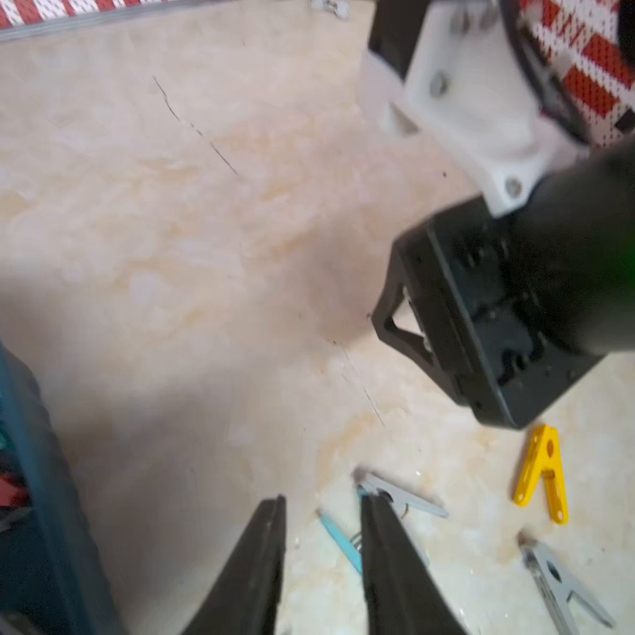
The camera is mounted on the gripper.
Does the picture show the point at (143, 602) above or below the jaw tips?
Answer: The point at (143, 602) appears below the jaw tips in the picture.
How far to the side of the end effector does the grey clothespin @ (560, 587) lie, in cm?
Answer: 14.2 centimetres to the right or so.
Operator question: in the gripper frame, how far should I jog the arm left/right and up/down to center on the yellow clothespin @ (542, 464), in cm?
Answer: You'd move 14.8 centimetres to the right and 10.2 centimetres down.
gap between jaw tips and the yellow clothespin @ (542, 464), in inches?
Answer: Approximately 8.2 inches.
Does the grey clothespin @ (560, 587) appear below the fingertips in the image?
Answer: Yes.
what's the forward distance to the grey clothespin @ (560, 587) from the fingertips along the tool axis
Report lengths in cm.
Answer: About 5.7 centimetres along the axis.
